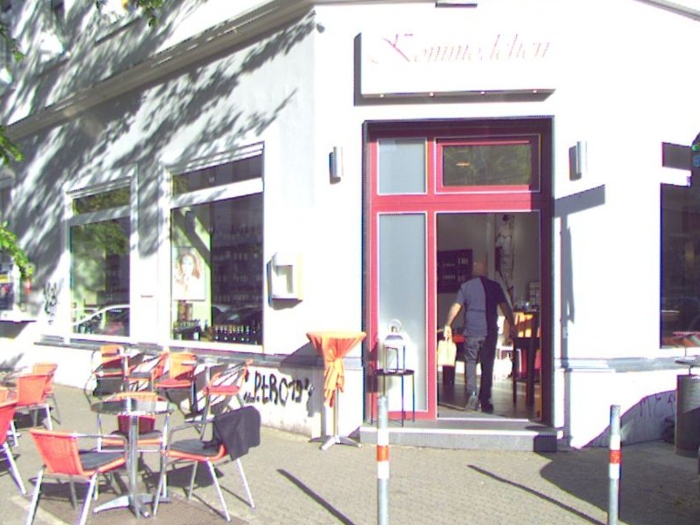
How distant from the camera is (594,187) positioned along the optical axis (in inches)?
345

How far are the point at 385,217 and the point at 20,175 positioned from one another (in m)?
9.47

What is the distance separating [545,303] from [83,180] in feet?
26.5

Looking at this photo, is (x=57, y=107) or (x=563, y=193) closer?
(x=563, y=193)

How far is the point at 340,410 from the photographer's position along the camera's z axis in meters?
8.99

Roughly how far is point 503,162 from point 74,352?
732cm

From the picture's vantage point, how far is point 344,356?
8.61 metres

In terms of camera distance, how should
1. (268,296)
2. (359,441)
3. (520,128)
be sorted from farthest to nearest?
(268,296), (520,128), (359,441)

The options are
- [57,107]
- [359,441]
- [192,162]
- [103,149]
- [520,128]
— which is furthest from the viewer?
[57,107]

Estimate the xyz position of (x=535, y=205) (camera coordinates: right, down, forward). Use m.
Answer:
(1.93, -0.57, 9.07)

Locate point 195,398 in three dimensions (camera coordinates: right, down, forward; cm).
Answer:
(-195, 166, 1089)

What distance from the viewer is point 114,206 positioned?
42.7ft

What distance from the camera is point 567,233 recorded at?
346 inches

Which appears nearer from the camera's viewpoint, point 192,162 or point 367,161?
point 367,161

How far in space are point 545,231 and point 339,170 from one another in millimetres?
2239

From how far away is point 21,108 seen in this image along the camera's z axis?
53.0 feet

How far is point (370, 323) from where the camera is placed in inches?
363

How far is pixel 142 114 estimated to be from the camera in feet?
40.4

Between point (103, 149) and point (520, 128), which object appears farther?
point (103, 149)

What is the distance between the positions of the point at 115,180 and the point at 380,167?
529 centimetres

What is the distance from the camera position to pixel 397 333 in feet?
29.1

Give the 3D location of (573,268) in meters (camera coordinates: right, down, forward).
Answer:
(2.25, 0.05, 8.76)

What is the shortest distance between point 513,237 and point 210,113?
622 cm
